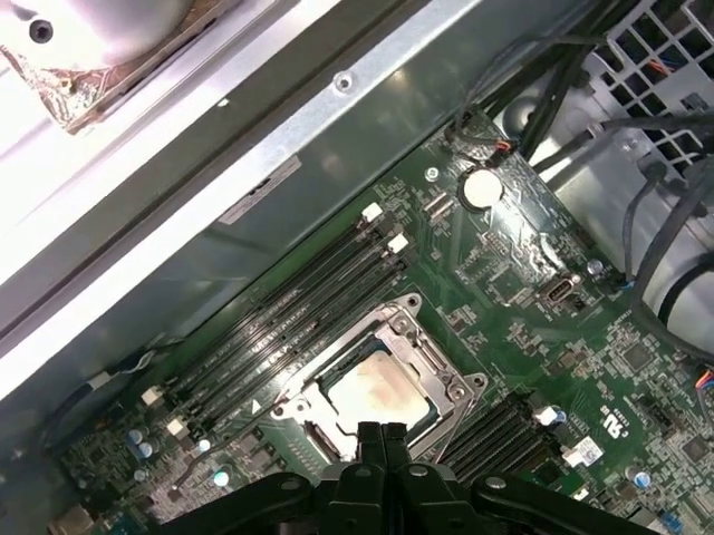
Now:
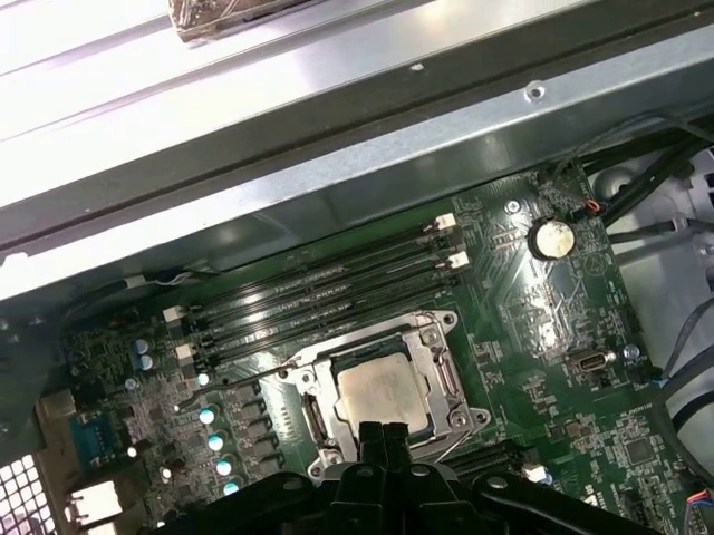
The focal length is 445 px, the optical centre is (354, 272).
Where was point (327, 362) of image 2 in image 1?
[314, 385]
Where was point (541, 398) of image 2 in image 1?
[528, 342]
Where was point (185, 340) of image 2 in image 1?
[173, 415]
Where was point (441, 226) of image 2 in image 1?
[369, 219]
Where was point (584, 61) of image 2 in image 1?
[377, 38]
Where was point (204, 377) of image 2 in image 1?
[205, 442]
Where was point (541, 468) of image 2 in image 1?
[550, 409]
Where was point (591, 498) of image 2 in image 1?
[610, 417]
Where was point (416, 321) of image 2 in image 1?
[383, 315]
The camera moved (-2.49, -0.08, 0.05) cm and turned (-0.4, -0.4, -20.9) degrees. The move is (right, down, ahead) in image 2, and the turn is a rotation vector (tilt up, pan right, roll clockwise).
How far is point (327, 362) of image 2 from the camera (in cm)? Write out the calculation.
Match in image 1: (314, 385)
Lens distortion: small
Corrected for the turn = (314, 385) rotated by (0.4, 0.4, 20.9) degrees = (280, 361)
Shift in x = 280 - 327 = -47 px
Pixels from centre = 280 - 354 = -74 px
Depth = (focal length * move right - pixels from centre * move ahead) / shift = (445 * (-2.49) - (-74) * 0.05) / (-47) = (-1108.05 - (-3.7)) / (-47) = -1104.35 / (-47) = 23.5 cm
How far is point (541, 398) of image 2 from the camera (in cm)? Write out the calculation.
Match in image 1: (528, 342)
Lens distortion: small
Corrected for the turn = (528, 342) rotated by (0.4, 0.4, 20.9) degrees = (495, 397)
Shift in x = 495 - 541 = -46 px
Pixels from centre = 495 - 354 = 141 px
Depth = (focal length * move right - pixels from centre * move ahead) / shift = (445 * (-2.49) - 141 * 0.05) / (-46) = (-1108.05 - 7.05) / (-46) = -1115.1 / (-46) = 24.2 cm
